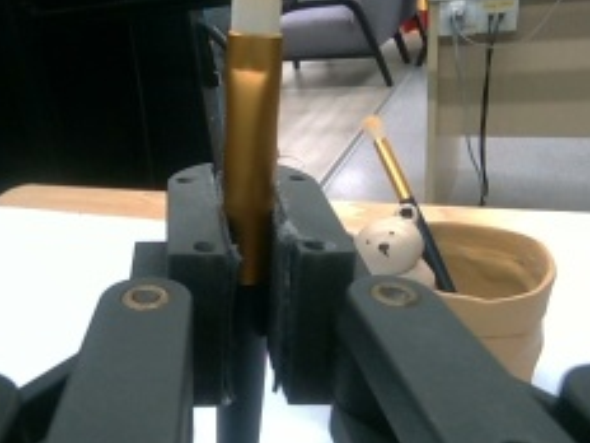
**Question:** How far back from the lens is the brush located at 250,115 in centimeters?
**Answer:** 9.4 cm.

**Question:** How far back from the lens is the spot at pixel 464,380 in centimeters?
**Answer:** 6.4 cm.

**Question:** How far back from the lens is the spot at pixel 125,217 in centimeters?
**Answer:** 51.2 cm.

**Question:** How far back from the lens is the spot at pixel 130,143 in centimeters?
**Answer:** 145.3 cm.

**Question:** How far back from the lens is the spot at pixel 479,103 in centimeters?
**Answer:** 150.4 cm.

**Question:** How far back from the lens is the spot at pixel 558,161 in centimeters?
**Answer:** 218.9 cm.

